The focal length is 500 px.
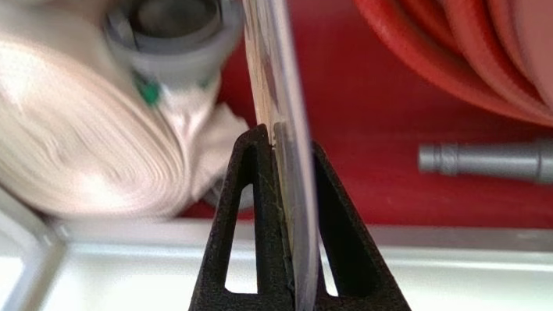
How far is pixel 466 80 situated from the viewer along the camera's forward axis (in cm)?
34.4

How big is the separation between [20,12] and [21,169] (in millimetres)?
190

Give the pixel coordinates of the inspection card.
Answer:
(272, 32)

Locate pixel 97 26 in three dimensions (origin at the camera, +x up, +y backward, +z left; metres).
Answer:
(0.099, -0.378, 0.137)

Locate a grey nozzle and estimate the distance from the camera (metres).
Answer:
[552,160], 0.472 metres

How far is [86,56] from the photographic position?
365 millimetres

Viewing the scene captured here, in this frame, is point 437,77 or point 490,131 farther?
point 490,131

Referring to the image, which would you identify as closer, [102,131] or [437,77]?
[437,77]

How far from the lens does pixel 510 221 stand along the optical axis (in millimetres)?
490

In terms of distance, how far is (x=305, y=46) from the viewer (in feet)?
1.600

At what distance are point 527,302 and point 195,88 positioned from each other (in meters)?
0.326

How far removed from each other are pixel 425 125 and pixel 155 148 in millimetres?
305

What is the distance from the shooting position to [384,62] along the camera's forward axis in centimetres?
50.1

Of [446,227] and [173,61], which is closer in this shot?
[173,61]

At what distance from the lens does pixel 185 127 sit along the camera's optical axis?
443 millimetres

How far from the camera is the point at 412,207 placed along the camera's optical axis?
0.526 meters

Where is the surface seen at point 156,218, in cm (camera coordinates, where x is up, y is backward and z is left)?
(-6.7, -53.1, 12.8)

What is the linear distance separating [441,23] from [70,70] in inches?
10.17

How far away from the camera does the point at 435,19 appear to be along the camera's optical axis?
12.93 inches
